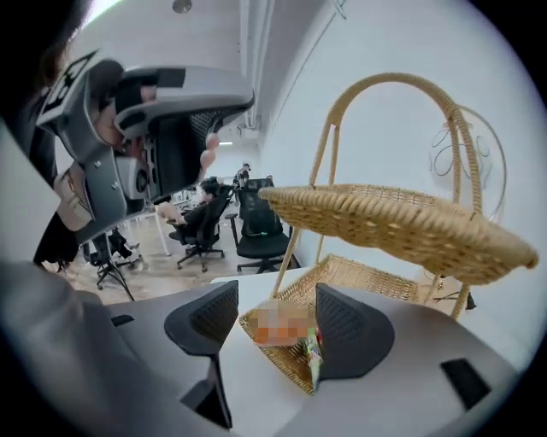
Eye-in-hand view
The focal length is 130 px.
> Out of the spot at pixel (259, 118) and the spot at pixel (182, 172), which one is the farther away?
spot at pixel (259, 118)
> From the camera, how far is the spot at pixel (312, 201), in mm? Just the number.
63
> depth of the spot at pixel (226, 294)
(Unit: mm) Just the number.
75
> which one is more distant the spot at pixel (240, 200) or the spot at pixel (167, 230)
spot at pixel (167, 230)
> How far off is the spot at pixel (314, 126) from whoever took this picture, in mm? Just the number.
862
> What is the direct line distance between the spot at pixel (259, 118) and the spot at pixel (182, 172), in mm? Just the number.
4704
